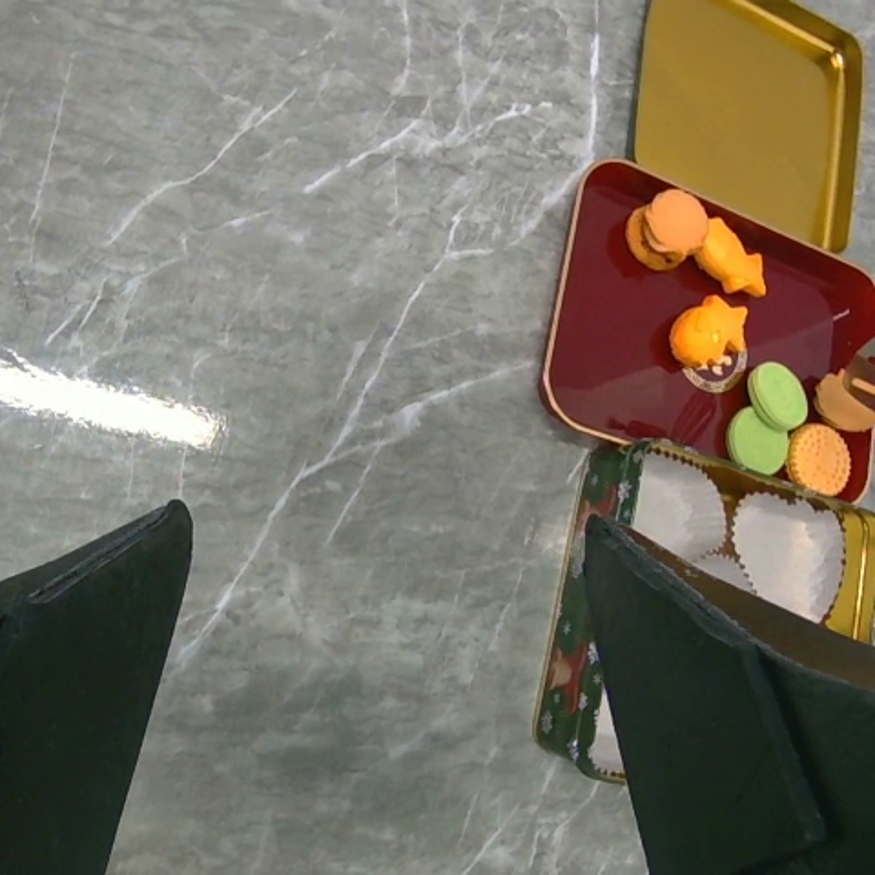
How far from the camera would you say the green round at (757, 445) is?
1. 21.1 cm
2. 43.7 cm
3. 90.4 cm
4. 187.2 cm
2

how far r the fingers from the orange sandwich cookie at (819, 451)
1. 39.9 cm
2. 9.7 cm
3. 80.9 cm
4. 19.7 cm
1

My fingers vs the green round at (757, 445): how far apart, left to right?
1. 21.5 cm left
2. 21.5 cm right
2

Align with the orange fish-shaped cookie at (710, 329): left or right?
1. right
2. left
1

